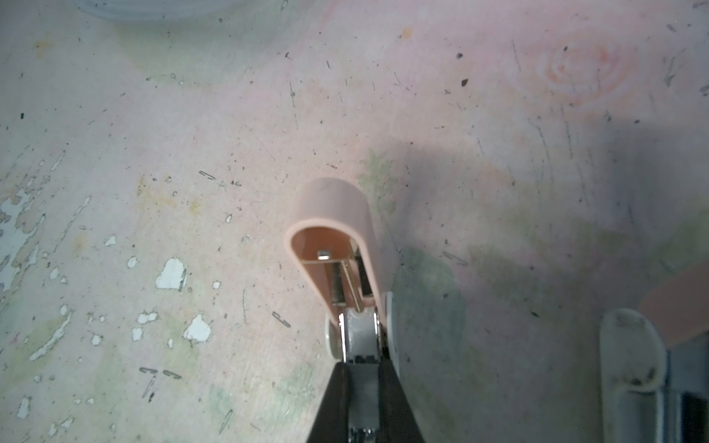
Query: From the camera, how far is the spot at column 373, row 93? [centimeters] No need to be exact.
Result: ~14 centimeters
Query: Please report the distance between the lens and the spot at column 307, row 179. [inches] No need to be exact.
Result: ~6 inches
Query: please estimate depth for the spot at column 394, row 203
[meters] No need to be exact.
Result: ~0.13 meters
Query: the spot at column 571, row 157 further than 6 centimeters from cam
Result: Yes
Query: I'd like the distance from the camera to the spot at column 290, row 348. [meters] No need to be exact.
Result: ~0.13 meters
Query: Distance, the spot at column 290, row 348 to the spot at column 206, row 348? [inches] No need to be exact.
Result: ~2 inches
